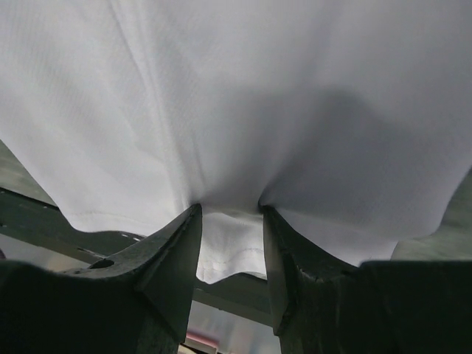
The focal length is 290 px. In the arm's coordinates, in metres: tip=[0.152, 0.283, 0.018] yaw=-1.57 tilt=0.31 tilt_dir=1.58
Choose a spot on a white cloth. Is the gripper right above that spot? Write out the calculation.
White cloth: at (323, 110)
Going straight down, the gripper lands at: (231, 210)
Gap right in the image ~ 0.033 m
Gap up in the image ~ 0.064 m
Image right, in the arm's axes = (cos(yaw), sin(yaw)) = (cos(-1.57), sin(-1.57)) = (0.001, -1.000)
Image up, in the arm's axes = (-sin(yaw), cos(yaw)) = (1.000, 0.001)
Move = gap right * image right + gap up * image up = 0.033 * (0.001, -1.000) + 0.064 * (1.000, 0.001) = (0.064, -0.033) m
New position = tip + move = (0.152, 0.283) + (0.064, -0.033) = (0.216, 0.250) m
Length of the move = sqrt(0.064**2 + (-0.033)**2) = 0.072 m
Lined up (within 0.02 m)? 0.072 >= 0.02, so no
